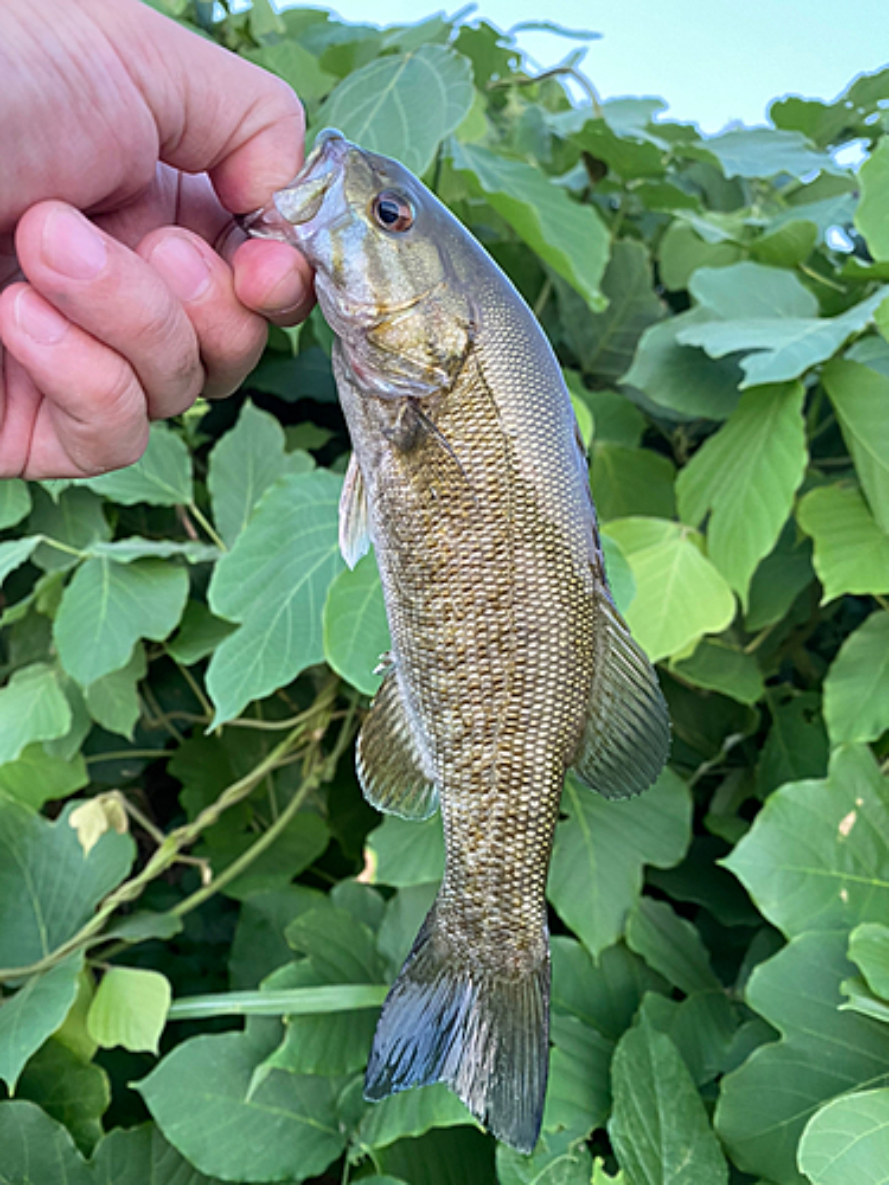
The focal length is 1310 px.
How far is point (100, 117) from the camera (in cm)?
32.6
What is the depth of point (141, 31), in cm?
32.7
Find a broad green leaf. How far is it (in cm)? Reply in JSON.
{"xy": [278, 584], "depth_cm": 47.7}
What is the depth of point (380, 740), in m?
0.34
